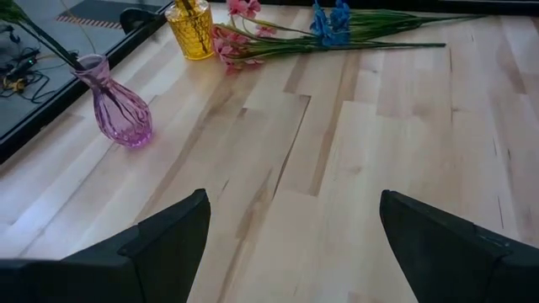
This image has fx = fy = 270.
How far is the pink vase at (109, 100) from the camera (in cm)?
29.5
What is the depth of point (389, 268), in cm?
22.9
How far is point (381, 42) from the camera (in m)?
0.439
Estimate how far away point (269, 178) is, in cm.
29.9
